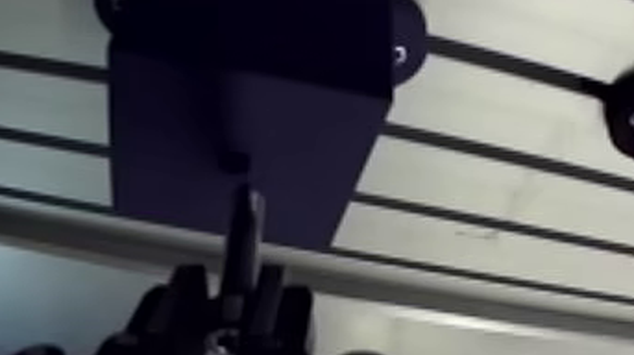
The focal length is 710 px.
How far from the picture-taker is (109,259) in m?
0.375

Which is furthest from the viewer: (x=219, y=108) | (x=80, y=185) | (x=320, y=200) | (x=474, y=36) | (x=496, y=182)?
(x=80, y=185)

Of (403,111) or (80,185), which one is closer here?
(403,111)

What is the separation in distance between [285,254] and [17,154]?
15.1 centimetres

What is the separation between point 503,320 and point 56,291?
27.1cm

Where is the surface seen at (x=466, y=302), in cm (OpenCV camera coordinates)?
(8.7, 7.2, 40.3)

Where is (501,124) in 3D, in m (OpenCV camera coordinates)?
(0.076, -0.022, 0.284)

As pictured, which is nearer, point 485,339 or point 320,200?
point 320,200

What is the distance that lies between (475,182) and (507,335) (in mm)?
146

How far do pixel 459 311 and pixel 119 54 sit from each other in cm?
28.3

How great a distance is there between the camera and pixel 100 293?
407 mm

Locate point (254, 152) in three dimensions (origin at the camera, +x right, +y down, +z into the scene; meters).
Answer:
(-0.018, -0.007, 0.201)

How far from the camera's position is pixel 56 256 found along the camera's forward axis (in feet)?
1.218

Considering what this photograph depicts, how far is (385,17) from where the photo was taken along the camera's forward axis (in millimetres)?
200

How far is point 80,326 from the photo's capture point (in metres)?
0.448

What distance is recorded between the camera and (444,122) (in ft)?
0.941

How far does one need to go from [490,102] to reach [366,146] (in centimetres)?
10.0

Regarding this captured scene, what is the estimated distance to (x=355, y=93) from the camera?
0.592ft

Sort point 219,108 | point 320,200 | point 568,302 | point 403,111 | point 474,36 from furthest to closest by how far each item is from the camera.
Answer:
point 568,302 → point 403,111 → point 474,36 → point 320,200 → point 219,108

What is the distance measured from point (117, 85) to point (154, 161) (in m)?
0.032

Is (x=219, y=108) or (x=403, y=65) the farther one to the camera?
(x=403, y=65)

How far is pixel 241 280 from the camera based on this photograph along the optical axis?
178 mm

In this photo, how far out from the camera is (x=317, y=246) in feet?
0.767
